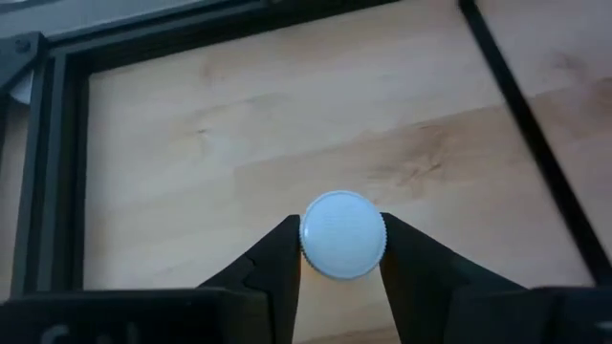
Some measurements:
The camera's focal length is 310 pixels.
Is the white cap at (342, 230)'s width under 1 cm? no
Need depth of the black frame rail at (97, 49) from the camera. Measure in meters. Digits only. 0.203
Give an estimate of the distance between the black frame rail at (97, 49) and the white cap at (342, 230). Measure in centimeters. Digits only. 21.4
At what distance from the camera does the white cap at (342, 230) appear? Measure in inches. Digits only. 3.4
